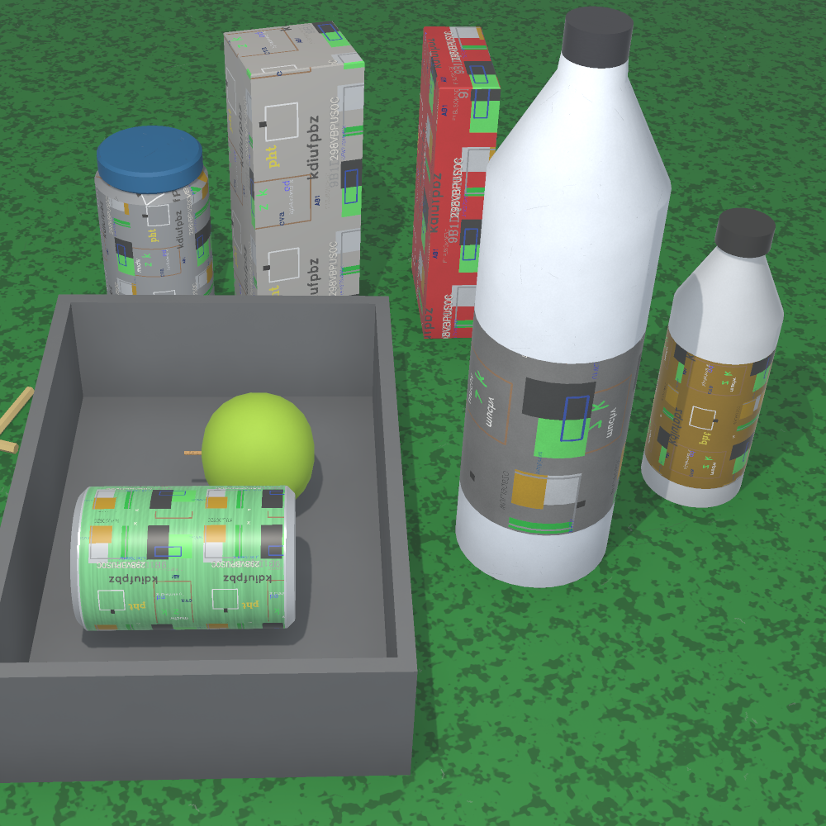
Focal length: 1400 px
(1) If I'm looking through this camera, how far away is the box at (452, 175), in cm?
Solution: The depth is 88 cm.
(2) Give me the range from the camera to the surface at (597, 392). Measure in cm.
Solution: About 70 cm from the camera.
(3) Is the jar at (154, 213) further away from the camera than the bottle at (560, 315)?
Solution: Yes
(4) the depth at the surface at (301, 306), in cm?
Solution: The camera is 85 cm from the surface at (301, 306).
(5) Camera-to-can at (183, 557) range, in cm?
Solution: About 69 cm from the camera.
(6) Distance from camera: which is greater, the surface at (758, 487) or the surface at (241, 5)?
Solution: Looks like the surface at (241, 5).
